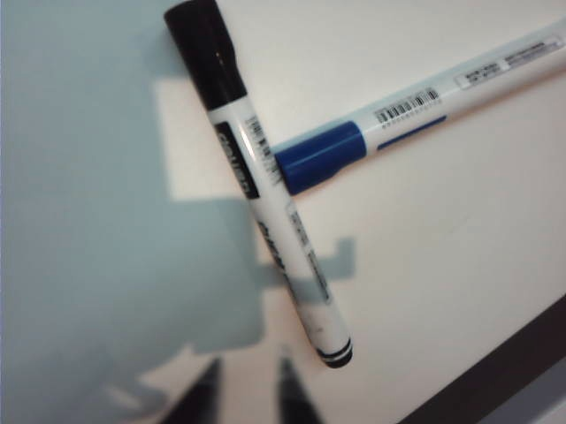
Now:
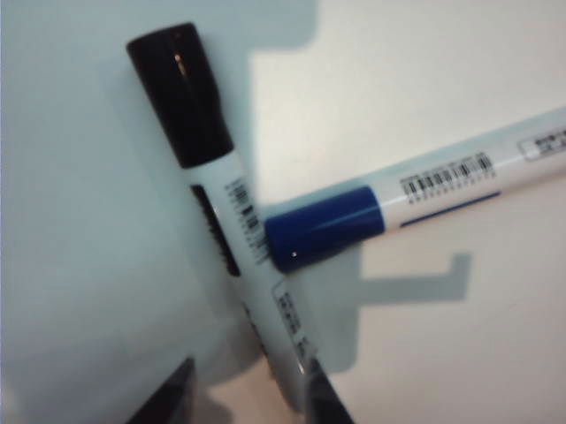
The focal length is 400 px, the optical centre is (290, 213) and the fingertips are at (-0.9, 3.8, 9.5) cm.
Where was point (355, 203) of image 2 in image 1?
[343, 133]
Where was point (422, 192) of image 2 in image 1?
[391, 119]
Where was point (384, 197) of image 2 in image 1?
[364, 126]
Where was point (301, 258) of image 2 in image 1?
[306, 182]
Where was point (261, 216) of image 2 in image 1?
[272, 149]
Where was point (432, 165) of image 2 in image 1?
[396, 100]
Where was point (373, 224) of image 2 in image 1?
[358, 148]
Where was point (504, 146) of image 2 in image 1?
[445, 81]
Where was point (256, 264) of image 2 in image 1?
[272, 186]
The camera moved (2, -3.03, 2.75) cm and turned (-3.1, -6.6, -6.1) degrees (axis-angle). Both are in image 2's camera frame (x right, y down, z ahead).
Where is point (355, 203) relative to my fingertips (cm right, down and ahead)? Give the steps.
Same point in image 1: (343, 133)
Lens distortion: small
Without the rotation = (343, 133) rotated by (3.1, 6.6, 6.1) degrees = (401, 117)
Shift in y = 117 - 203 = -86 px
Pixels from centre = 117 - 213 = -96 px
Depth = (focal length * move down - pixels from centre * move ahead) / shift = (400 * (-3.03) - (-96) * 2.75) / (-86) = (-1212 - (-264)) / (-86) = -948 / (-86) = 11.0 cm
Right of the camera = (x - centre x) * depth / focal length = (355 - 290) * 11.0 / 400 = 1.8 cm
Down from the camera = (y - centre y) * depth / focal length = (203 - 213) * 11.0 / 400 = -0.3 cm
From the fingertips = (right, down, depth) - fingertips = (1.8, -0.3, 11.0) - (-0.9, 3.8, 9.5) = (2.7, -4.1, 1.5) cm
Between the fingers? no
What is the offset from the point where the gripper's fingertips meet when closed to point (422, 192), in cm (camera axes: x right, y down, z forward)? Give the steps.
Same point in image 1: (391, 119)
Lens distortion: small
Without the rotation = (391, 119) rotated by (3.1, 6.6, 6.1) degrees = (455, 106)
Shift in y = 106 - 192 = -86 px
Pixels from centre = 106 - 213 = -107 px
Depth = (focal length * move down - pixels from centre * move ahead) / shift = (400 * (-3.03) - (-107) * 2.75) / (-86) = (-1212 - (-294.25)) / (-86) = -917.75 / (-86) = 10.7 cm
Right of the camera = (x - centre x) * depth / focal length = (422 - 290) * 10.7 / 400 = 3.5 cm
Down from the camera = (y - centre y) * depth / focal length = (192 - 213) * 10.7 / 400 = -0.6 cm
From the fingertips = (right, down, depth) - fingertips = (3.5, -0.6, 10.7) - (-0.9, 3.8, 9.5) = (4.4, -4.4, 1.2) cm
Between the fingers? no
